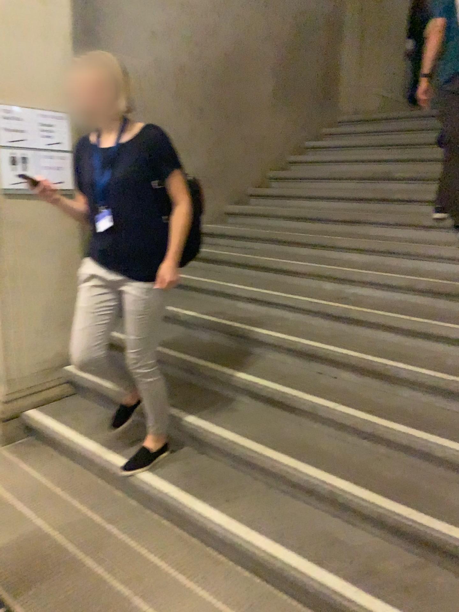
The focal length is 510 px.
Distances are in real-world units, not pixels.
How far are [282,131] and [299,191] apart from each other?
84 centimetres

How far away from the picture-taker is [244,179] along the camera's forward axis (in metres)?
4.60

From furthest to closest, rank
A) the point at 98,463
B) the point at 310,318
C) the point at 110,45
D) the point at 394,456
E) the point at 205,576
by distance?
1. the point at 110,45
2. the point at 310,318
3. the point at 98,463
4. the point at 394,456
5. the point at 205,576

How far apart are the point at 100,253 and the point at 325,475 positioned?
130 centimetres

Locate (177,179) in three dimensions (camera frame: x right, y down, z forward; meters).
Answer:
(-0.22, -0.51, 2.15)

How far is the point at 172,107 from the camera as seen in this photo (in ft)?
12.7

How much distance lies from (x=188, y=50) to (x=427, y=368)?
3.00 m

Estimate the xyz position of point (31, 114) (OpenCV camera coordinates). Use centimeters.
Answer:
(-108, -101, 276)

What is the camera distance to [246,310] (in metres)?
3.34

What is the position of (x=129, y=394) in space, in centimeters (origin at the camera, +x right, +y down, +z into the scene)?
(-53, 51, 271)

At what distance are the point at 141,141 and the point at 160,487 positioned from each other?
1469 millimetres

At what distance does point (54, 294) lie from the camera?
3.04 m

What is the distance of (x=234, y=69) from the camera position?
4320mm

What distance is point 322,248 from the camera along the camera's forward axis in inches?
146

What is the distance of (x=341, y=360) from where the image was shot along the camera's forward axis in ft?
8.70

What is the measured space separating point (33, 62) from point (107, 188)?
3.83ft

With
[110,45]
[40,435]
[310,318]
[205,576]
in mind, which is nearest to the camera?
[205,576]

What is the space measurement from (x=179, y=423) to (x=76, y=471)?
0.57 metres

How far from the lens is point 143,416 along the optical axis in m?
2.80

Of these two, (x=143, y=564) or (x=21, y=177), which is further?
(x=21, y=177)

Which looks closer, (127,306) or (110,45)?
(127,306)

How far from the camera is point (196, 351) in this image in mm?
3098

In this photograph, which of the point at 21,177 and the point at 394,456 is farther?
the point at 21,177
